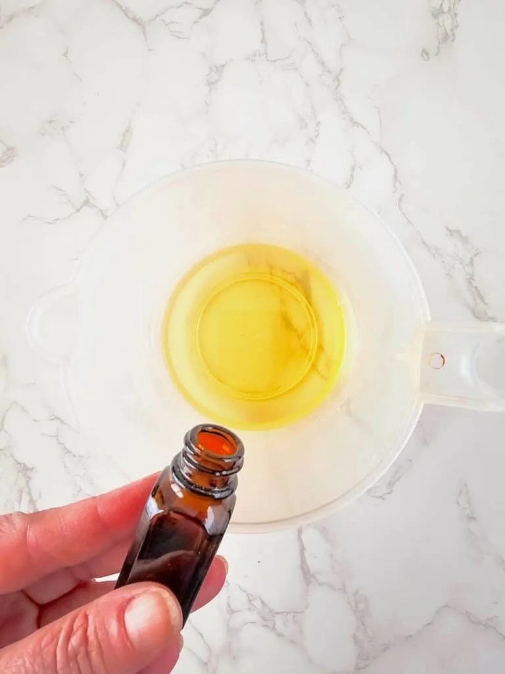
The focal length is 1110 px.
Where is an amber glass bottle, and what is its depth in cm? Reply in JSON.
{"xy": [187, 514], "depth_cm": 32.0}
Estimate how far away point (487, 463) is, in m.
0.416
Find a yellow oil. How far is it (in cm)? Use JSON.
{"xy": [254, 336], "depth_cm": 44.1}
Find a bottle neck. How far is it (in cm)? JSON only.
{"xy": [208, 461], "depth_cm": 31.2}
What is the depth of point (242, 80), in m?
0.422
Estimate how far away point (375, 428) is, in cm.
40.5
